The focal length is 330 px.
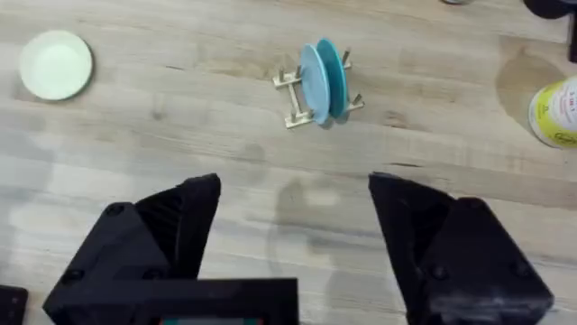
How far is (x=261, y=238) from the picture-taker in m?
0.52

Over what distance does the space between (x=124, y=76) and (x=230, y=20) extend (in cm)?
19.5

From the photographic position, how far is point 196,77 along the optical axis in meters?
0.54

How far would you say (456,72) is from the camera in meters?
0.54

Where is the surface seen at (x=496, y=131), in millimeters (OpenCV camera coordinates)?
(329, -43, 533)

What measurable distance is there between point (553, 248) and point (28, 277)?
81.7 cm

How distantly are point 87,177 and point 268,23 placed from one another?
0.38 meters

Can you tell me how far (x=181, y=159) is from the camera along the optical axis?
1.724 ft

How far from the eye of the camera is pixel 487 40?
0.55 metres

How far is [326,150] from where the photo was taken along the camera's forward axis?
52.8 cm

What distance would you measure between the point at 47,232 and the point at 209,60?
37.1 centimetres

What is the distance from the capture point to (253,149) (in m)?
0.53

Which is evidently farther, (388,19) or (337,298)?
(388,19)

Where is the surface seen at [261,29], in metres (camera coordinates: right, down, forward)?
(-0.050, -0.212, 0.545)

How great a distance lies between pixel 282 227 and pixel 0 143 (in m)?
0.47

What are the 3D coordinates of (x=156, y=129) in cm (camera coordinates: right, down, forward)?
(-21.8, -4.5, 52.9)

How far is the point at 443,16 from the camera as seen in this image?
0.55m

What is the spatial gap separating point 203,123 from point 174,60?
0.11m

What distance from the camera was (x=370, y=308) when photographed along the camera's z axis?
0.51 metres
